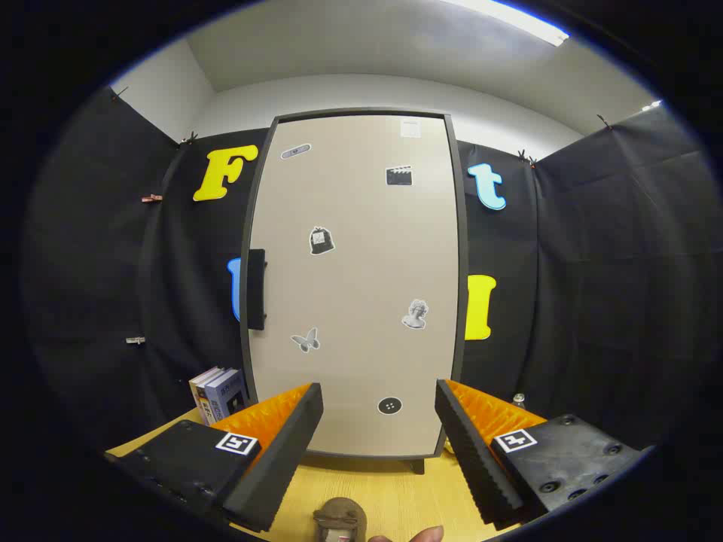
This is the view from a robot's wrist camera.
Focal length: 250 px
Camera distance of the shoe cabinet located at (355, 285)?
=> 15.3 inches
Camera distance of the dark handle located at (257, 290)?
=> 15.3 inches
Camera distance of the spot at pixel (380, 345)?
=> 14.8 inches
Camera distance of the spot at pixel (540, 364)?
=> 30.3 inches
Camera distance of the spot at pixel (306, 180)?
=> 16.4 inches
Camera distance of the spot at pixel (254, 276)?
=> 15.4 inches
